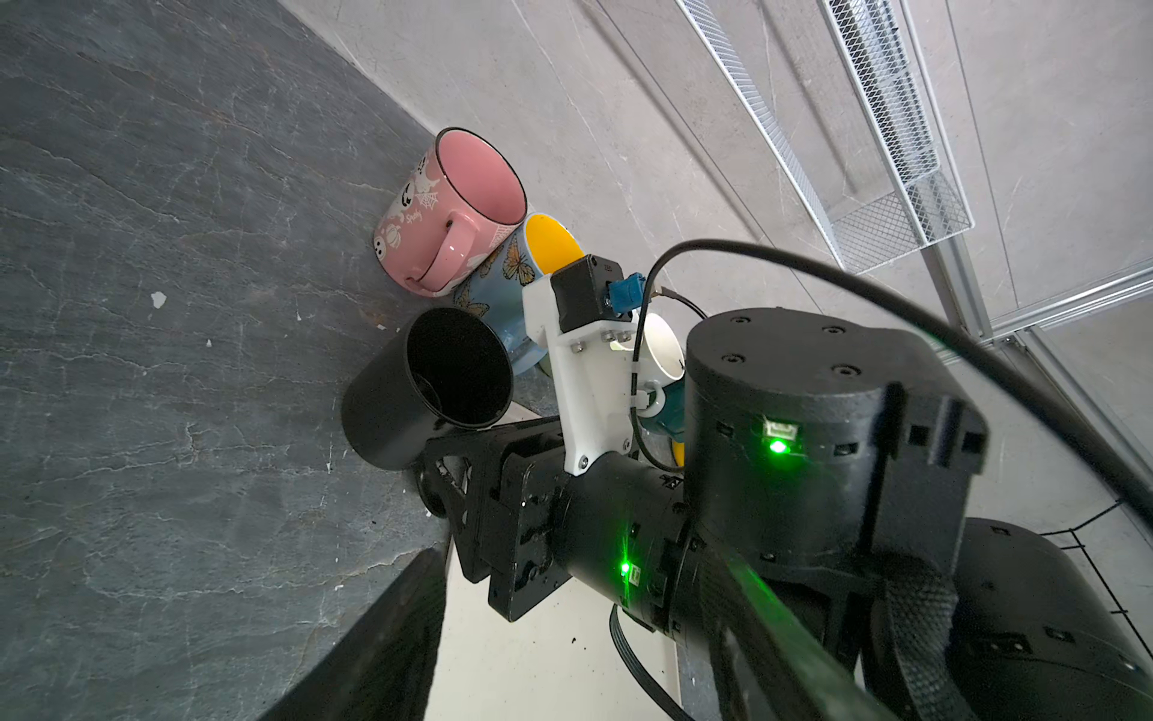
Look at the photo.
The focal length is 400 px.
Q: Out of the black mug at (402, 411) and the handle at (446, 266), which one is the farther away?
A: handle
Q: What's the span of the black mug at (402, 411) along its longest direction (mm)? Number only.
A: 120
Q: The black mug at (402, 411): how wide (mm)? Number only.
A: 61
